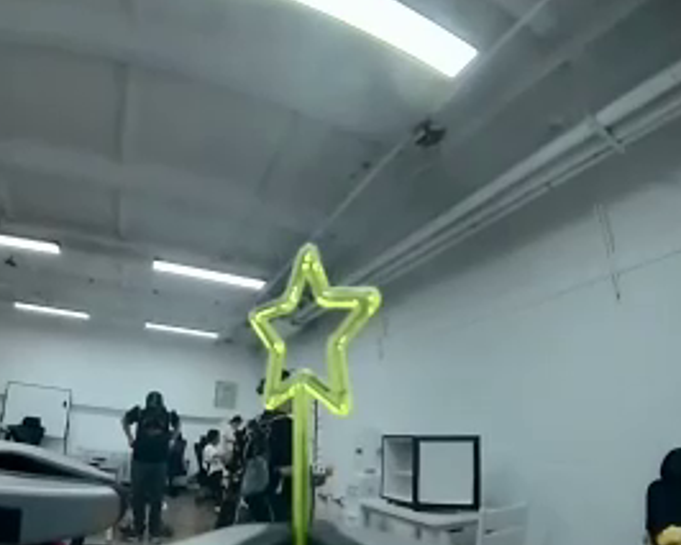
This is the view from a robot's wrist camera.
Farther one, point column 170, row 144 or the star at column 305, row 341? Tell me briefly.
It's the star at column 305, row 341.
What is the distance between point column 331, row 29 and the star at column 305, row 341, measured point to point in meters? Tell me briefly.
About 4.40m, straight-line.
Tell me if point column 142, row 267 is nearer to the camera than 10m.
yes
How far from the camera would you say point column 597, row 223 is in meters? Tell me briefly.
Around 2.37m.
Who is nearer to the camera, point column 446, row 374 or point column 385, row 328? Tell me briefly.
Point column 446, row 374 is nearer.
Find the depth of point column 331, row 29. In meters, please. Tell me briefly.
It's roughly 2.50m from the lens.
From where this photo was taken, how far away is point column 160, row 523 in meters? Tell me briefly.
Point column 160, row 523 sits about 3.30m away.
